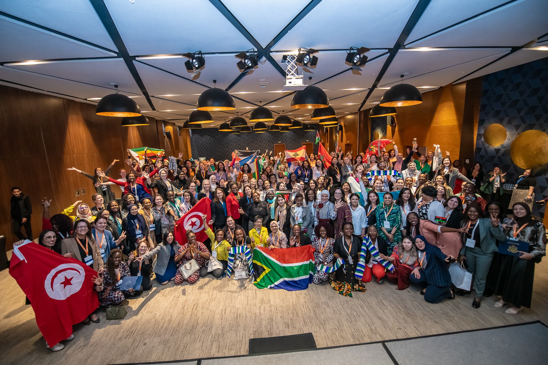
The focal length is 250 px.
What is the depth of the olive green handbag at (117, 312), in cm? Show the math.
Endpoints: (105, 312), (127, 312)
True span ≈ 30.9 cm
Span in the image = 127 − 105 = 22 px
Distance from the camera = focal length × true span / span in the image = 250 × 30.9 / 22 = 351.1 cm
